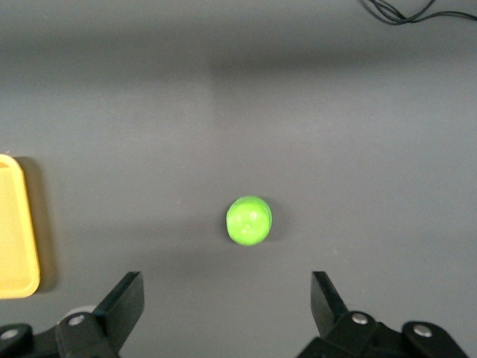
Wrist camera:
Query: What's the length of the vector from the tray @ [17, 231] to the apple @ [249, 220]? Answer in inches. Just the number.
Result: 17.7
